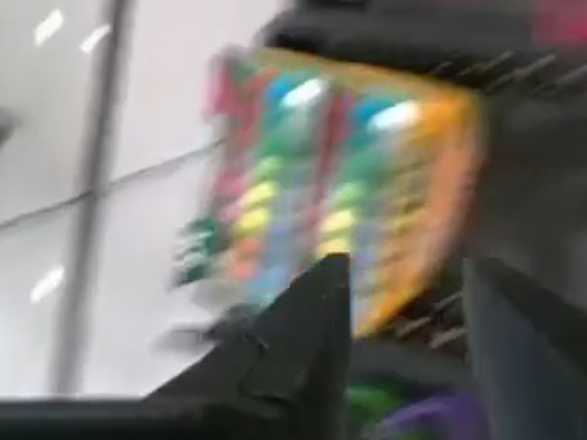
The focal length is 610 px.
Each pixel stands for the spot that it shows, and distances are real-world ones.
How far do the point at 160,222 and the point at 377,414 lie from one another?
137.7 centimetres

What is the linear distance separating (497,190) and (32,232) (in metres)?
1.826

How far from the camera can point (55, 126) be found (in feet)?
5.748

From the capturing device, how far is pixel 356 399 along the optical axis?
28.4cm

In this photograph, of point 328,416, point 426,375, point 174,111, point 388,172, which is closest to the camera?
point 328,416

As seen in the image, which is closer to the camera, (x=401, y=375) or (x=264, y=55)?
(x=264, y=55)

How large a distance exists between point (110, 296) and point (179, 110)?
0.565 meters

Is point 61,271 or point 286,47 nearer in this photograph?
point 286,47

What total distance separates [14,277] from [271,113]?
1955 millimetres

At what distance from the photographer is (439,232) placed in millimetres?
221

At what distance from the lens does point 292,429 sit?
0.062 metres

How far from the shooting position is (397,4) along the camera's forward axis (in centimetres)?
24.4

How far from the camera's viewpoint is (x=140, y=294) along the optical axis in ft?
5.514

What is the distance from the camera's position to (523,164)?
23.6cm

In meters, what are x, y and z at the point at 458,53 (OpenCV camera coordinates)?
(0.059, -0.059, 0.209)

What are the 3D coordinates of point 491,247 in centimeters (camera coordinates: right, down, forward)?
(8.3, 1.1, 24.9)

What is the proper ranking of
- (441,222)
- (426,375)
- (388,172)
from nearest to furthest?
(388,172) → (441,222) → (426,375)

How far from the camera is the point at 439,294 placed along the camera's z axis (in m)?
0.258

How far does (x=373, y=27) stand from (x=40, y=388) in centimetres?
199.7

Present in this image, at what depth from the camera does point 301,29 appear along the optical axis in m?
0.214

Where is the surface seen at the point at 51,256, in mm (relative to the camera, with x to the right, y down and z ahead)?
(-689, 102, 1842)

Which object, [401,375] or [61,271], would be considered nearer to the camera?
[401,375]

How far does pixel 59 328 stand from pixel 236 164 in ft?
6.034
